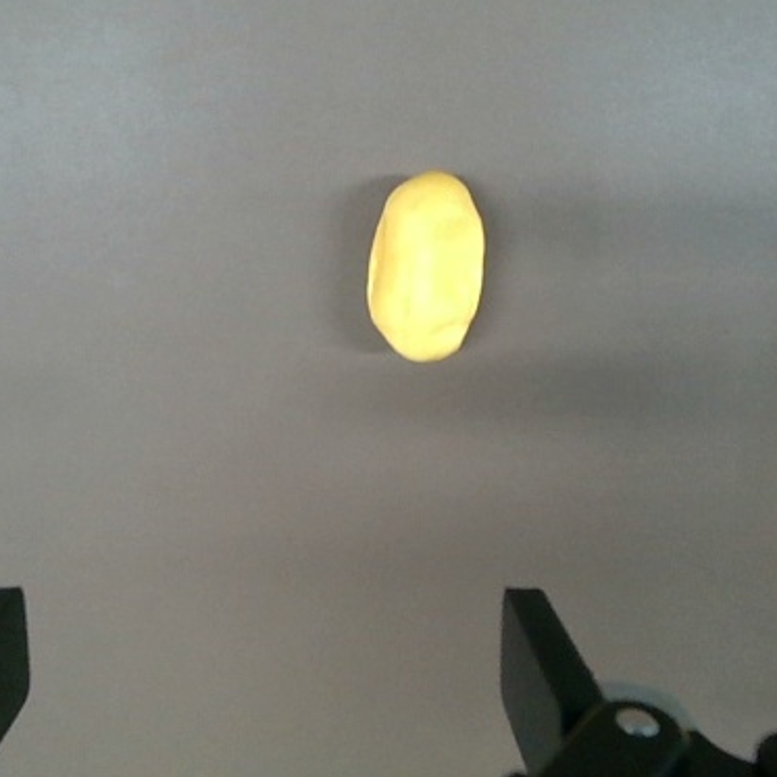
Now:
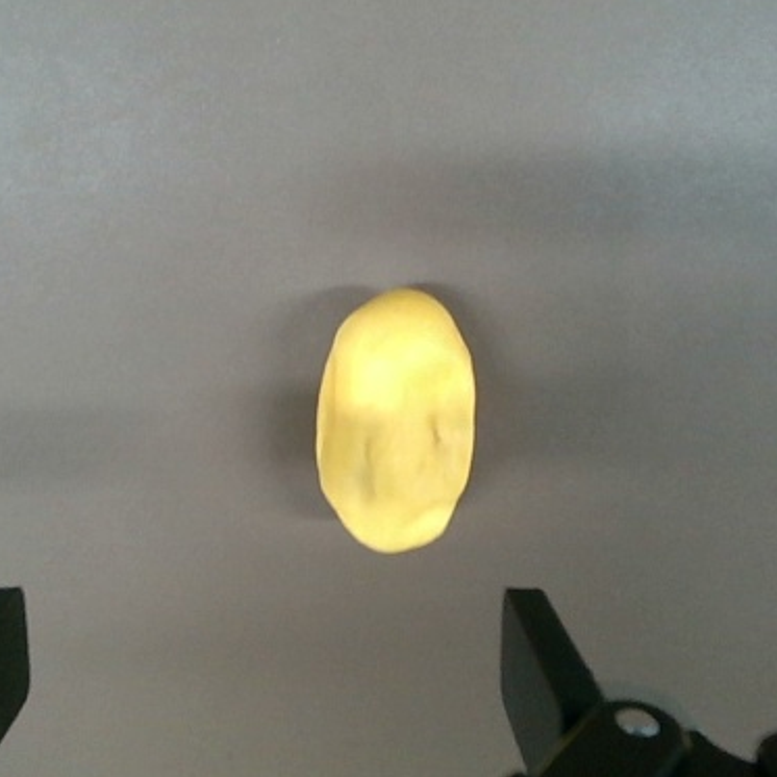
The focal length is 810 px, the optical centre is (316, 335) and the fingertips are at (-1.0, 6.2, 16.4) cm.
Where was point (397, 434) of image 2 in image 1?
[428, 267]
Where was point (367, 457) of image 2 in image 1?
[407, 283]
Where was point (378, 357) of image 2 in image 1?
[416, 213]
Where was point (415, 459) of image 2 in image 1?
[441, 286]
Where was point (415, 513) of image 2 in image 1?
[440, 326]
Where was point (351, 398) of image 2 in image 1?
[397, 242]
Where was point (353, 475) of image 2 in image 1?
[396, 298]
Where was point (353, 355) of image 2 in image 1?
[399, 212]
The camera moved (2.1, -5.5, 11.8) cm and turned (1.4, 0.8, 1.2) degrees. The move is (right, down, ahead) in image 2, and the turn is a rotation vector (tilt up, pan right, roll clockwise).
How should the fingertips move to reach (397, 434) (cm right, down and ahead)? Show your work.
In image 1: (428, 267)
Lens distortion: small
With the camera's turn undone = (428, 267) rotated by (-1.4, -0.8, -1.2) degrees = (415, 285)
Shift in y = 285 − 434 = -149 px
Pixels from centre = 285 − 335 = -50 px
Depth = (focal length × move down − pixels from centre × move ahead) / shift = (810 × (-5.5) − (-50) × 11.8) / (-149) = (-4455 − (-590)) / (-149) = -3865 / (-149) = 25.9 cm
Right of the camera = (x − centre x) × depth / focal length = (397 − 316) × 25.9 / 810 = 2.6 cm
Down from the camera = (y − centre y) × depth / focal length = (434 − 335) × 25.9 / 810 = 3.2 cm
Offset = (right, down, depth) − fingertips = (2.6, 3.2, 25.9) − (-1.0, 6.2, 16.4) = (3.6, -3.0, 9.5) cm
Between the fingers? no
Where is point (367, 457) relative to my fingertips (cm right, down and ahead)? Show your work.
In image 1: (407, 283)
Lens distortion: small
With the camera's turn undone = (407, 283) rotated by (-1.4, -0.8, -1.2) degrees = (395, 301)
Shift in y = 301 − 457 = -156 px
Pixels from centre = 301 − 335 = -34 px
Depth = (focal length × move down − pixels from centre × move ahead) / shift = (810 × (-5.5) − (-34) × 11.8) / (-156) = (-4455 − (-401.2)) / (-156) = -4053.8 / (-156) = 26.0 cm
Right of the camera = (x − centre x) × depth / focal length = (367 − 316) × 26.0 / 810 = 1.6 cm
Down from the camera = (y − centre y) × depth / focal length = (457 − 335) × 26.0 / 810 = 3.9 cm
Offset = (right, down, depth) − fingertips = (1.6, 3.9, 26.0) − (-1.0, 6.2, 16.4) = (2.6, -2.3, 9.6) cm
Between the fingers? no
